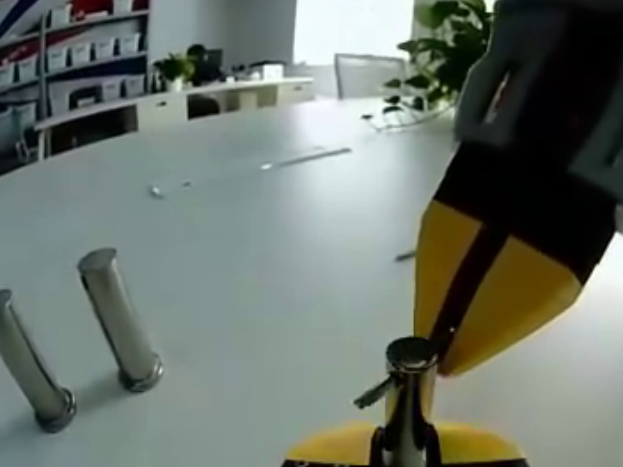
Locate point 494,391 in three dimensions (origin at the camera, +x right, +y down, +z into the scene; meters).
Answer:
(0.081, 0.073, 0.145)

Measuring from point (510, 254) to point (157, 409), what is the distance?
0.517 feet

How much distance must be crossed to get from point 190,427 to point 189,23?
213.92 inches

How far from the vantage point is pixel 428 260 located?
0.109 metres

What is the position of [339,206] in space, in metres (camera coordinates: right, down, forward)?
(0.026, -0.025, 0.351)

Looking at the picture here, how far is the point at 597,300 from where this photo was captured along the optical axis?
0.195m

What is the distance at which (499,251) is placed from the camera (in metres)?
0.098

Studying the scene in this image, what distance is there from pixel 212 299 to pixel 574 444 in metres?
0.210

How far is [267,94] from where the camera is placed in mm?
3151

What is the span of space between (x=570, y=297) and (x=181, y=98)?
9.504ft

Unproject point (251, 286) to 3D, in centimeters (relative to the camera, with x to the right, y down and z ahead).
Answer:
(-3.9, 3.3, 23.5)

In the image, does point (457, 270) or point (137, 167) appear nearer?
point (457, 270)

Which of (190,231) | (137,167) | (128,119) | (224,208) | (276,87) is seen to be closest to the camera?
(190,231)

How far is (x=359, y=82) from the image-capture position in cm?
161.1

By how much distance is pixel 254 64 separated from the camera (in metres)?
3.586

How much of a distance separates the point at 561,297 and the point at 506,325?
0.016 metres

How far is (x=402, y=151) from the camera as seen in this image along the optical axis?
554 mm

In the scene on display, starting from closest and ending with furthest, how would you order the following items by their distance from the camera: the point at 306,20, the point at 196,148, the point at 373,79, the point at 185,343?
the point at 185,343
the point at 196,148
the point at 373,79
the point at 306,20

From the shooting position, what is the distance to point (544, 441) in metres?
0.115

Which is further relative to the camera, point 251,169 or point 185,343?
point 251,169

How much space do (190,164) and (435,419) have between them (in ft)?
1.577

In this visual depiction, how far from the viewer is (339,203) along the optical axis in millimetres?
358

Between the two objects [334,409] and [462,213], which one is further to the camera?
[334,409]
